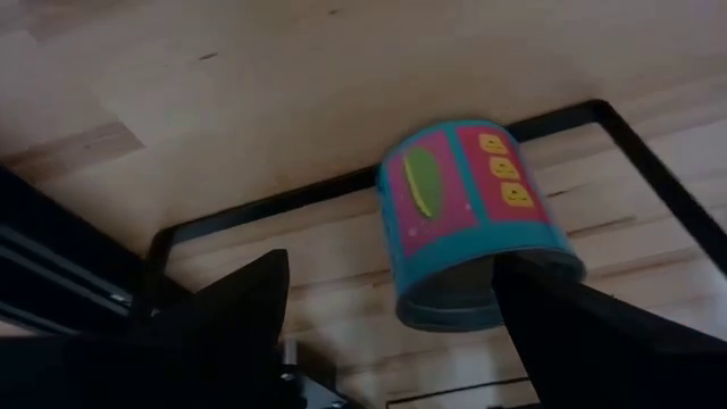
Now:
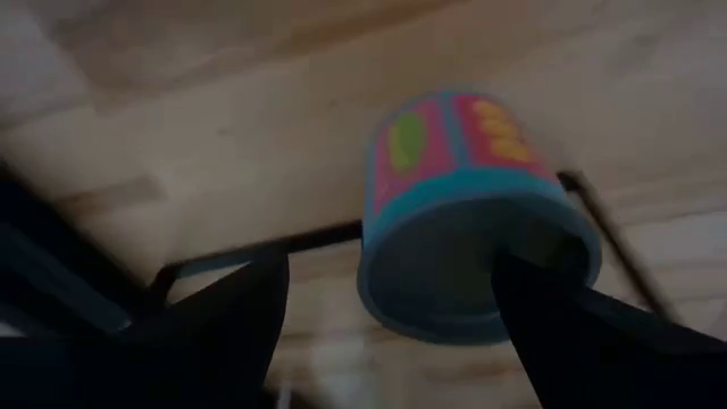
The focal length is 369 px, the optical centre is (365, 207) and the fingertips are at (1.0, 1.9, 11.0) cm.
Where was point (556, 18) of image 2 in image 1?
out of view
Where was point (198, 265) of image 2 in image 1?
[194, 227]
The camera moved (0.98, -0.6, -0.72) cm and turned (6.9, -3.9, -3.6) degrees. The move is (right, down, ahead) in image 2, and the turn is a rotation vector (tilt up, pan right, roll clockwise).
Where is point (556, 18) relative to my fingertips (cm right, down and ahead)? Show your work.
In image 1: out of view, so can't triangulate
Depth by eye ~ 10.4 cm
Right of the camera = (x - centre x) * depth / focal length = (556 - 365) * 10.4 / 369 = 5.4 cm
Down from the camera = (y - centre y) * depth / focal length = (18 - 207) * 10.4 / 369 = -5.3 cm
From the fingertips = (right, down, depth) - fingertips = (5.4, -5.3, 10.4) - (1.0, 1.9, 11.0) = (4.4, -7.2, -0.6) cm
Between the fingers? no
